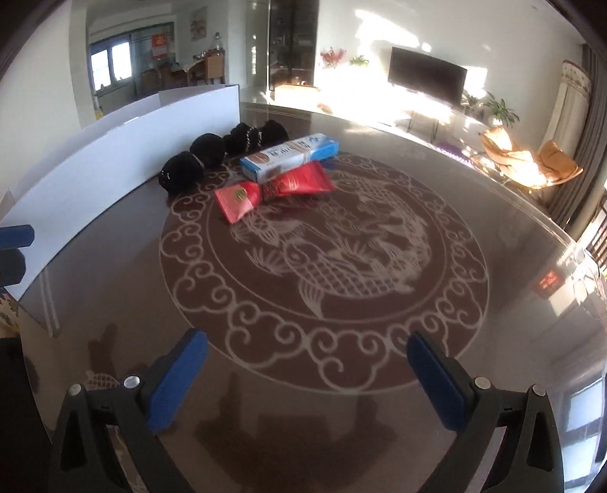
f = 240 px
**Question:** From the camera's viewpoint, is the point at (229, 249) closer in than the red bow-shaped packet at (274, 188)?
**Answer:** yes

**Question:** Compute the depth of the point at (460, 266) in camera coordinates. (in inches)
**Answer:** 8.0 in

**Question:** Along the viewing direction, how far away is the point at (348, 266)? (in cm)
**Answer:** 19.7 cm

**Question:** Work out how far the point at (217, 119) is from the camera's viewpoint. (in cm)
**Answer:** 35.4 cm

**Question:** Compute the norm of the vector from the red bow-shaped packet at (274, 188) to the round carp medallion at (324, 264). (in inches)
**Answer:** 3.8 in

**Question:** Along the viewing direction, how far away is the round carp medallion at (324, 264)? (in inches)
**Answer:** 7.8 in

